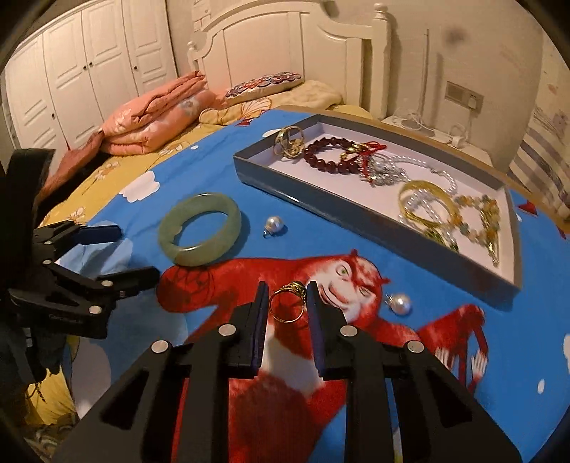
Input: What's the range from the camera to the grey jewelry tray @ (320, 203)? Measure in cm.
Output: It's roughly 17.7cm from the lens.
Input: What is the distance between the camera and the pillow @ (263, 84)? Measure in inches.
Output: About 30.3in from the camera.
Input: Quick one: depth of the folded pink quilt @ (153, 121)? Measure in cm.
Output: About 76.8cm.
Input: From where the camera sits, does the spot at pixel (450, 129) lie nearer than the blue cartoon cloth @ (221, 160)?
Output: Nope
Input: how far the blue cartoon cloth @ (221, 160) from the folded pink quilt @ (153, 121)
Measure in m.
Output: The distance is about 0.826m.
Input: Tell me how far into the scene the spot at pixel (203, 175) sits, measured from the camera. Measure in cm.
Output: It's about 25.9cm away.
